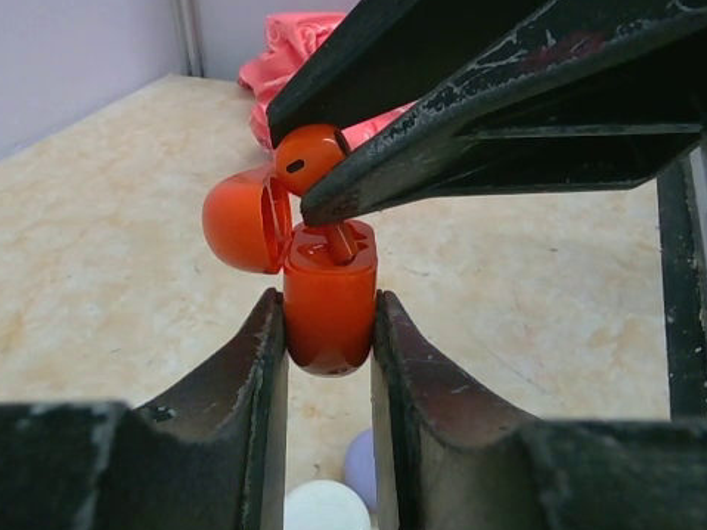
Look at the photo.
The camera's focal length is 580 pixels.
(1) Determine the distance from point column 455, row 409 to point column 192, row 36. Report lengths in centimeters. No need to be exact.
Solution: ~95 cm
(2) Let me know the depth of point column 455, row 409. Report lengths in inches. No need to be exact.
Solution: Roughly 3 in.
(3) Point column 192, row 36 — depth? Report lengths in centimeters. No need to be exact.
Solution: About 90 cm from the camera.
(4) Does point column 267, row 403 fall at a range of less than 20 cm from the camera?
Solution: yes
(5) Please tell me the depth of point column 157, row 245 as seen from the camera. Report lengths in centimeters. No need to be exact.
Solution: Approximately 52 cm.
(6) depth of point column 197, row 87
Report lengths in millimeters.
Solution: It's roughly 842 mm from the lens.
